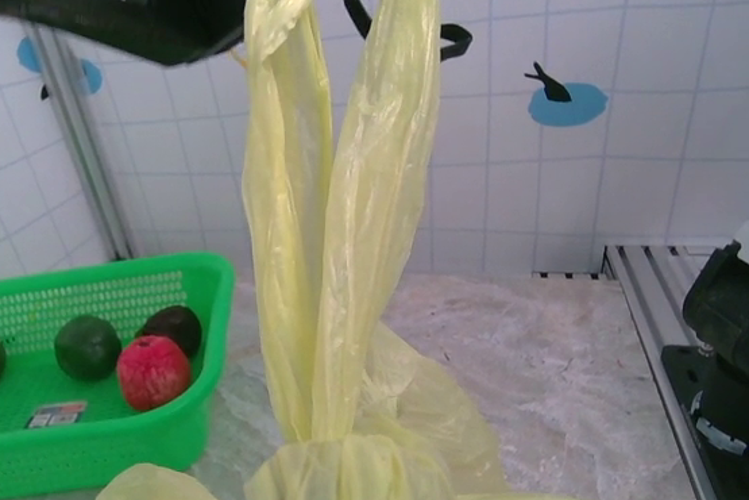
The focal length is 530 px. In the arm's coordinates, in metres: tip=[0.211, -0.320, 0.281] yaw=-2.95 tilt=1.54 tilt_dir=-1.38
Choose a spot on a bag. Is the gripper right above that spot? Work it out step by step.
Bag: at (383, 493)
Where the gripper would land: (333, 462)
Offset right in the picture ≈ 0.009 m
Offset up in the picture ≈ -0.019 m
Picture right, in the arm's axes = (cos(yaw), sin(yaw)) = (cos(-2.95), sin(-2.95)) = (-0.982, -0.190)
Picture up, in the arm's axes = (-sin(yaw), cos(yaw)) = (0.190, -0.982)
Move = offset right · picture right + offset up · picture up = 0.009 · (-0.982, -0.190) + (-0.019) · (0.190, -0.982) = (-0.012, 0.017) m
Target = tip + move = (0.211, -0.320) + (-0.012, 0.017) = (0.199, -0.303) m
Distance to move = √((-0.012)² + 0.017²) = 0.021 m
Lined up (within 0.02 m)? 0.021 ≥ 0.02, so no
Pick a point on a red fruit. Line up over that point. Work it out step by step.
Red fruit: at (153, 368)
Where the gripper would land: (333, 462)
Offset right in the picture ≈ -0.190 m
Offset up in the picture ≈ 0.315 m
Picture right, in the arm's axes = (cos(yaw), sin(yaw)) = (cos(-2.95), sin(-2.95)) = (-0.982, -0.190)
Picture up, in the arm's axes = (-sin(yaw), cos(yaw)) = (0.190, -0.982)
Move = offset right · picture right + offset up · picture up = -0.190 · (-0.982, -0.190) + 0.315 · (0.190, -0.982) = (0.246, -0.273) m
Target = tip + move = (0.211, -0.320) + (0.246, -0.273) = (0.457, -0.593) m
Distance to move = √(0.246² + (-0.273)²) = 0.367 m
Lined up before moving (within 0.02 m)? 0.367 ≥ 0.02, so no
